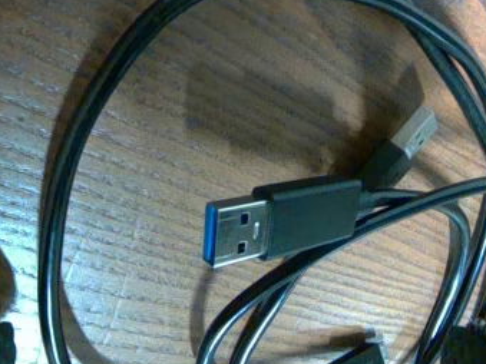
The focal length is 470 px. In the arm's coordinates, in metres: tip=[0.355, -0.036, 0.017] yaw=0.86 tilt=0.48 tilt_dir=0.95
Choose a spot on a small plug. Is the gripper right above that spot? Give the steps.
Small plug: at (357, 363)
Spot straight below the gripper: (176, 273)
Gap right in the image ≈ 0.059 m
Gap up in the image ≈ -0.048 m
Image right, in the arm's axes = (cos(yaw), sin(yaw)) = (cos(0.86), sin(0.86)) = (0.652, 0.758)
Image up, in the arm's axes = (-sin(yaw), cos(yaw)) = (-0.758, 0.652)
Move = gap right * image right + gap up * image up = 0.059 * (0.652, 0.758) + (-0.048) * (-0.758, 0.652) = (0.075, 0.013) m
Target = tip + move = (0.355, -0.036) + (0.075, 0.013) = (0.430, -0.023) m
Distance to move = sqrt(0.075^2 + 0.013^2) = 0.076 m
Lined up (within 0.02 m)? 0.076 >= 0.02, so no
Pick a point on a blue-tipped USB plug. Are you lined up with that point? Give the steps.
Blue-tipped USB plug: at (281, 221)
Spot straight below the gripper: (176, 273)
Gap right in the image ≈ 0.013 m
Gap up in the image ≈ 0.025 m
Image right, in the arm's axes = (cos(yaw), sin(yaw)) = (cos(0.86), sin(0.86)) = (0.652, 0.758)
Image up, in the arm's axes = (-sin(yaw), cos(yaw)) = (-0.758, 0.652)
Move = gap right * image right + gap up * image up = 0.013 * (0.652, 0.758) + 0.025 * (-0.758, 0.652) = (-0.010, 0.026) m
Target = tip + move = (0.355, -0.036) + (-0.010, 0.026) = (0.345, -0.010) m
Distance to move = sqrt((-0.010)^2 + 0.026^2) = 0.028 m
Lined up (within 0.02 m)? 0.028 >= 0.02, so no
